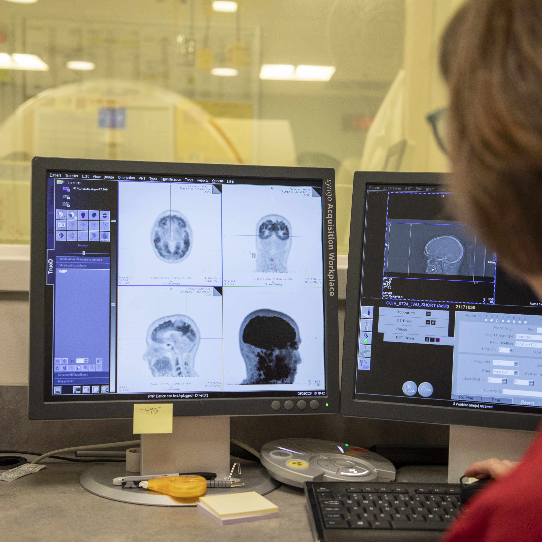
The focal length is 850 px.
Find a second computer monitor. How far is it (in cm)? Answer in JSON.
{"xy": [441, 318], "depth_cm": 112.9}
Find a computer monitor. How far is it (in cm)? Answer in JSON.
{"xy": [182, 289], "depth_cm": 112.7}
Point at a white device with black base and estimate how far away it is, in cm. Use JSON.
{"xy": [323, 461], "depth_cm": 116.2}
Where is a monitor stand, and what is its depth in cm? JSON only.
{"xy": [181, 457], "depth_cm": 114.4}
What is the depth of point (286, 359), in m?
1.144
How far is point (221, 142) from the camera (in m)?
1.558
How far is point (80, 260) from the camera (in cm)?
110.4
